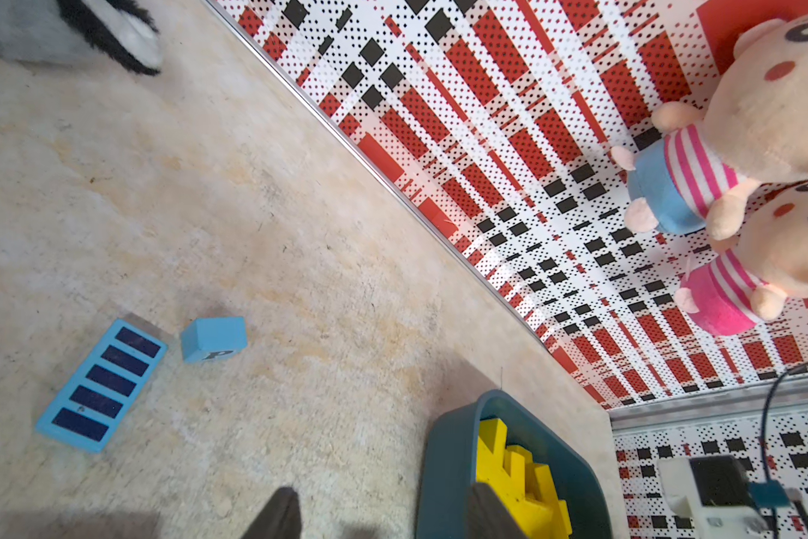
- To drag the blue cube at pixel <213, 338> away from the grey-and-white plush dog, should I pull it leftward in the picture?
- No
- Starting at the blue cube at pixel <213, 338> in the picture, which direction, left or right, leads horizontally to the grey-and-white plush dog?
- Left
